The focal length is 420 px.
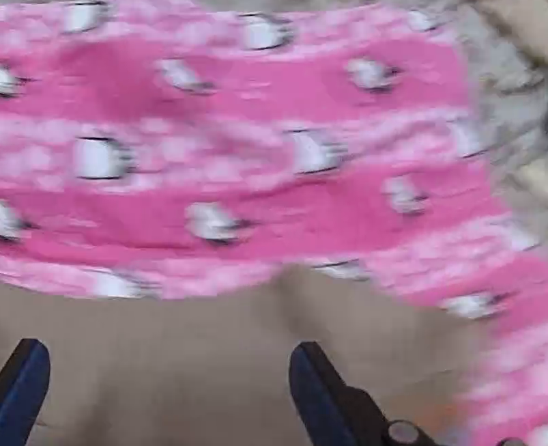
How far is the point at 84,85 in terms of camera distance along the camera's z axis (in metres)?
0.336

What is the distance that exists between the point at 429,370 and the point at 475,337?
0.169ft

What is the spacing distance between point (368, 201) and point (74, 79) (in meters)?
0.291

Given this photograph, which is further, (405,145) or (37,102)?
(405,145)

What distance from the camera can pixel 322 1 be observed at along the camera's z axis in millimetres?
426

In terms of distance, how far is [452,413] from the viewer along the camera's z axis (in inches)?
7.64

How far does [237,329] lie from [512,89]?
521 millimetres

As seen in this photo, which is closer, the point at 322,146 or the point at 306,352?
the point at 306,352

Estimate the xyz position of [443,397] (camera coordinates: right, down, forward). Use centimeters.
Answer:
(9.8, 9.2, 20.4)

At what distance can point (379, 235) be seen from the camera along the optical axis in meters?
0.381

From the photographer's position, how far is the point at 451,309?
1.008 feet

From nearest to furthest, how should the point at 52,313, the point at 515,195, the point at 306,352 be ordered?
the point at 306,352
the point at 52,313
the point at 515,195

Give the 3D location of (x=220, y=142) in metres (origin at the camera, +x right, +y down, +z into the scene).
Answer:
(-0.045, -0.070, 0.356)

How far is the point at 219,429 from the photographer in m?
0.203

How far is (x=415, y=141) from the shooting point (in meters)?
0.396

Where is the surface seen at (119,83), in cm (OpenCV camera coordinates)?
(-12.8, -12.3, 33.1)

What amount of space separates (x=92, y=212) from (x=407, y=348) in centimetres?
27.1

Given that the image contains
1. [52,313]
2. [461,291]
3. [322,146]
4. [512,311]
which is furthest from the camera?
[322,146]

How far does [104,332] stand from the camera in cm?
23.3

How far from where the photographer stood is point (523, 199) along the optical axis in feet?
1.452

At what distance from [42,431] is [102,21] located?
329mm

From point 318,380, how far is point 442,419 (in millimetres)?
141

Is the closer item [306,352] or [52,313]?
[306,352]
